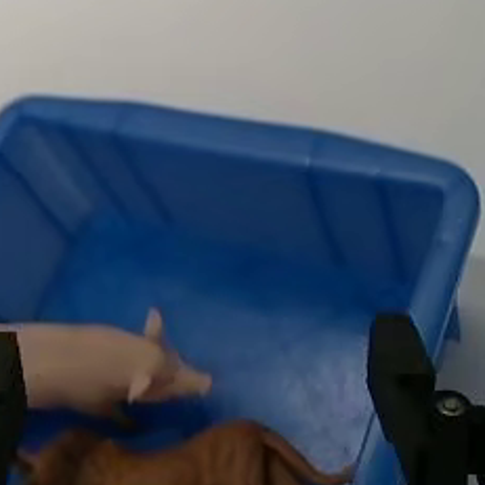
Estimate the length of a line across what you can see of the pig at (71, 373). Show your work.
True span ≈ 2.8 cm
Opposite edges: (68, 325), (75, 410)
Span in the image = sqrt((75 - 68)^2 + (410 - 325)^2) = 85 px
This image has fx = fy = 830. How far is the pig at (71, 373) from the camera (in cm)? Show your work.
Distance from the camera = focal length * true span / span in the image = 830 * 2.8 / 85 = 27.3 cm
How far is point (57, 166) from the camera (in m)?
0.333
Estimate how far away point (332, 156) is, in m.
0.256
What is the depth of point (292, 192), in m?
0.275
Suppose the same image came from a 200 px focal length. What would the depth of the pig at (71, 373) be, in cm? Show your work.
Distance from the camera = focal length * true span / span in the image = 200 * 2.8 / 85 = 6.6 cm
